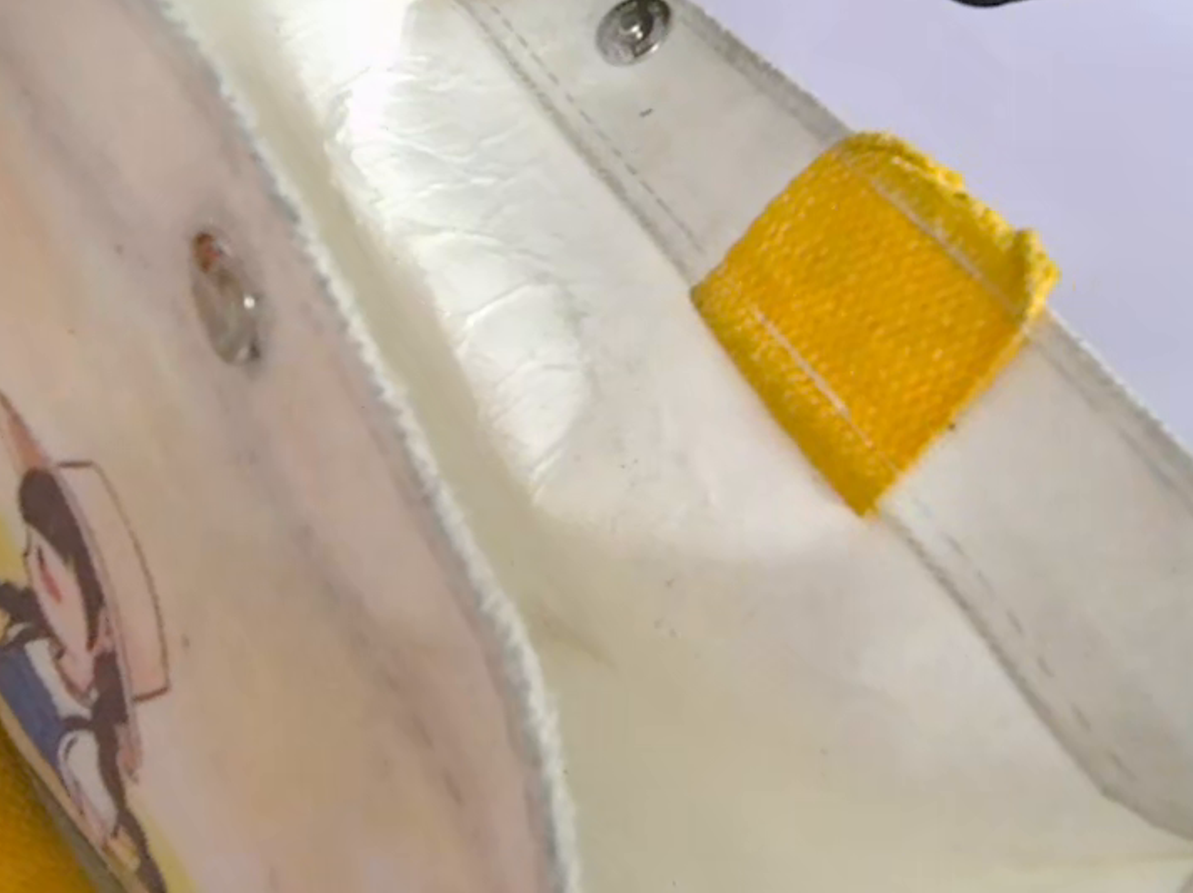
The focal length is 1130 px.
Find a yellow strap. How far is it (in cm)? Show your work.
Pixel: (874, 296)
Opposite edges: (771, 410), (968, 196)
Size in pixels = √((968 − 771)² + (410 − 196)²) = 291 px
True size ≈ 4.3 cm
Depth = focal length × true size / size in pixels = 1130 × 4.3 / 291 = 16.7 cm
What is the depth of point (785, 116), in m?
0.193
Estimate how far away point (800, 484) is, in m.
0.180
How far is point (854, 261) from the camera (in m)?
0.180
